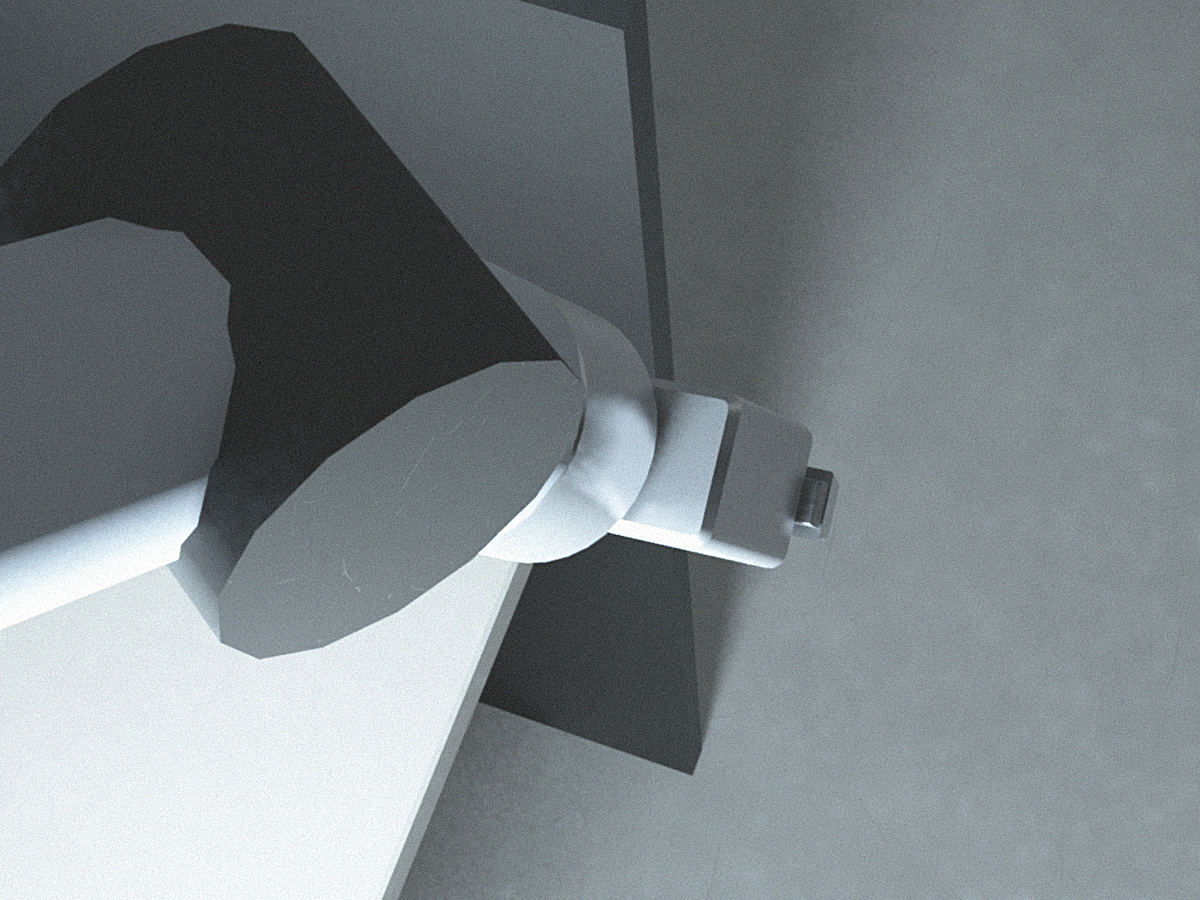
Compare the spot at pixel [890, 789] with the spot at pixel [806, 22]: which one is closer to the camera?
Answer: spot at pixel [890, 789]
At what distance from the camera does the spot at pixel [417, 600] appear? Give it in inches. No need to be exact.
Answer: 35
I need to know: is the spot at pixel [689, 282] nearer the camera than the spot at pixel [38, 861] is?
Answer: No.
